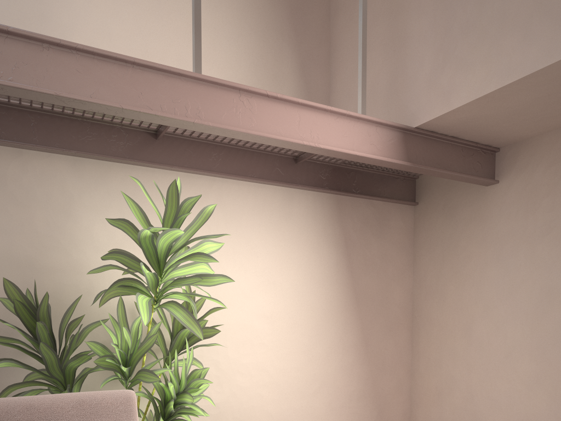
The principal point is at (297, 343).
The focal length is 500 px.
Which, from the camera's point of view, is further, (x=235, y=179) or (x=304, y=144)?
(x=235, y=179)

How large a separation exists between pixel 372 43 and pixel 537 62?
48.6 inches

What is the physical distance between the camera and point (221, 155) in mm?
2885

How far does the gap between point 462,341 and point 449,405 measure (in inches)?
18.1

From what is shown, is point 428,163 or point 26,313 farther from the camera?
point 428,163

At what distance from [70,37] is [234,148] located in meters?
0.98

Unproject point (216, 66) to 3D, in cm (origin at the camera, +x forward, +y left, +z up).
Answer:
(296, 48, 165)

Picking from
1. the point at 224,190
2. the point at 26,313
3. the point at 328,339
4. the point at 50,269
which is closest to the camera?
the point at 26,313

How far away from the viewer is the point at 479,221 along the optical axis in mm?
3145

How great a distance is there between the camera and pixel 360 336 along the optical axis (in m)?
3.47

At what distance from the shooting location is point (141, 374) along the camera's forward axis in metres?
2.04

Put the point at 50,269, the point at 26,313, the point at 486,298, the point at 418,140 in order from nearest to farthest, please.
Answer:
the point at 26,313, the point at 50,269, the point at 418,140, the point at 486,298

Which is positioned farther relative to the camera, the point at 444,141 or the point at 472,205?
the point at 472,205

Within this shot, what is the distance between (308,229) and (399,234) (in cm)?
77

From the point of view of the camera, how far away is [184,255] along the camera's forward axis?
88.6 inches

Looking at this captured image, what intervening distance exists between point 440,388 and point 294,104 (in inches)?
82.6

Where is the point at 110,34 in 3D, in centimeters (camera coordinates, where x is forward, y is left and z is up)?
(266, 100, 166)

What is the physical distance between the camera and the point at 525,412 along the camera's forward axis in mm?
2901

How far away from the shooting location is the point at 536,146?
279cm

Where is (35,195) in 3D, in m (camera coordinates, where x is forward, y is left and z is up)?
(2.44, 1.29, 0.72)

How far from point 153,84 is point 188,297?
904 mm

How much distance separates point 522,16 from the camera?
2.09 m

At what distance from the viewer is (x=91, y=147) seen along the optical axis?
2543 mm
